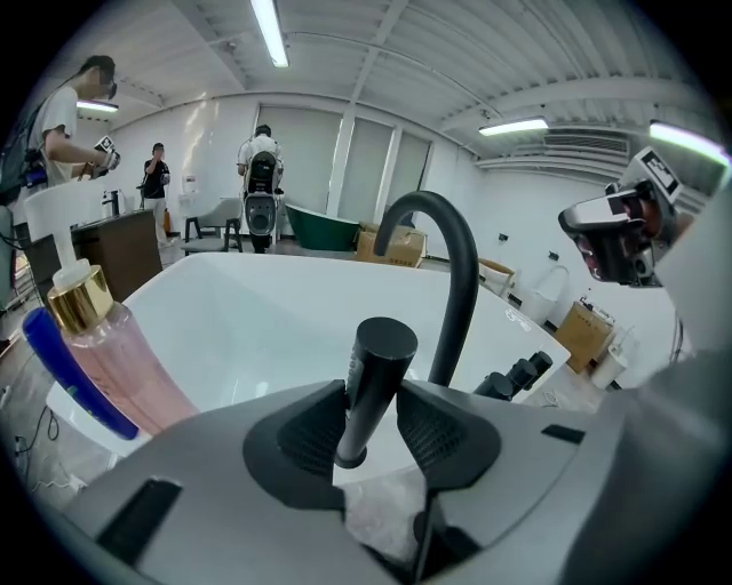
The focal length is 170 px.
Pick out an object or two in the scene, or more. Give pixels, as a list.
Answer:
- pink bottle [143, 378]
- blue bottle [68, 383]

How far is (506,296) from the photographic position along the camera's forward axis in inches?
104.58

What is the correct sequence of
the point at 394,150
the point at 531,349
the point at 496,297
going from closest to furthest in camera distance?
the point at 531,349, the point at 496,297, the point at 394,150

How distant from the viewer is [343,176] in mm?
2900

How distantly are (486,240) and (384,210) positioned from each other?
2.416m

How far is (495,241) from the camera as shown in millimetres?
3243

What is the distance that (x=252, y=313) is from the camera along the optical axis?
0.644 meters

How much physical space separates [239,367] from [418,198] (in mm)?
869

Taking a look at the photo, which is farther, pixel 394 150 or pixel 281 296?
pixel 394 150

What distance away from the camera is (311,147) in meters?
2.548

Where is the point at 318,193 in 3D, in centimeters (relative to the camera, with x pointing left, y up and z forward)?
(106.1, 200.1, 301.2)

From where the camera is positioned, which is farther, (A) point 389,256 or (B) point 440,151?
(B) point 440,151

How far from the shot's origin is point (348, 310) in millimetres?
729

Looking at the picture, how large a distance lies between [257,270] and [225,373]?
0.472 meters

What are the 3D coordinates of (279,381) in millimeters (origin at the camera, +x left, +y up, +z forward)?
(391, -359, 633)

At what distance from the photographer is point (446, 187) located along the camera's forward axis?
11.090 feet

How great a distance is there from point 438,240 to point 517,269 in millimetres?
1889

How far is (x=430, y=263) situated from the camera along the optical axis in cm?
378.4
